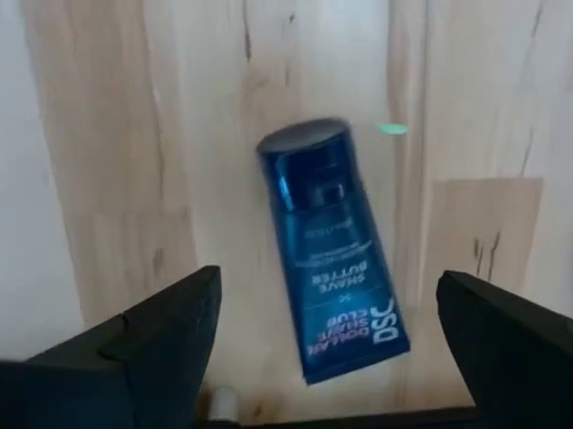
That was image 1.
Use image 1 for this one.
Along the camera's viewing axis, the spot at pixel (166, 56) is 12.1 cm out.
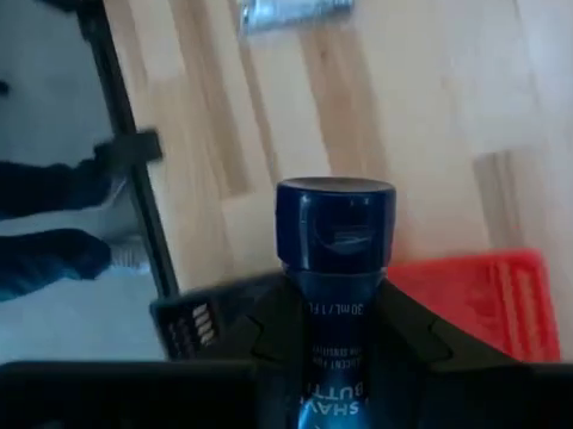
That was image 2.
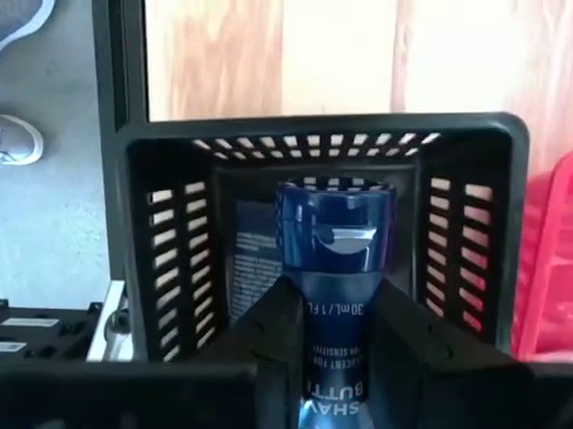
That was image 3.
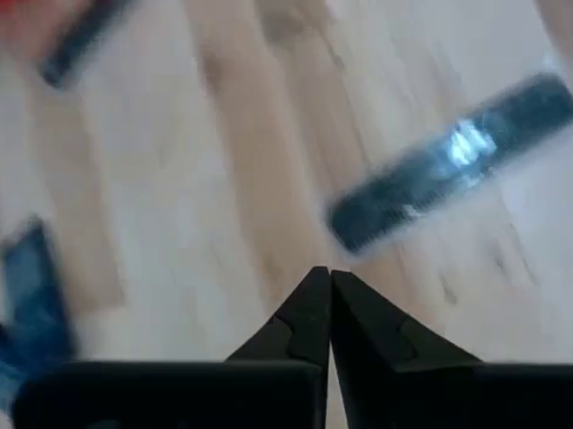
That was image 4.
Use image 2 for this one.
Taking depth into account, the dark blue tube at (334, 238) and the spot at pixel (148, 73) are 27.0 cm apart.
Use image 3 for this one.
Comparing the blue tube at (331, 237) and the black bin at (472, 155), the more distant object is the black bin.
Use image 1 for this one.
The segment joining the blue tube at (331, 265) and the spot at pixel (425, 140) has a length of 5.6 cm.
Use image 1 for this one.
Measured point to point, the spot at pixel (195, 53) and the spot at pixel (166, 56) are 0.9 cm apart.
